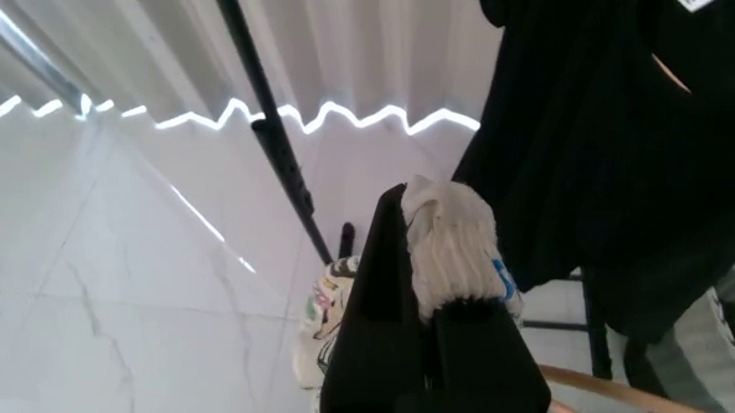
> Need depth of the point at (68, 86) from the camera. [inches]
58.6 in
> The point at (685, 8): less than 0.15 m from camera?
No
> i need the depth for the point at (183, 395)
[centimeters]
109.2 cm
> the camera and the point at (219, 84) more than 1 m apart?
Yes
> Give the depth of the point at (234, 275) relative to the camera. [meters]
1.245 m
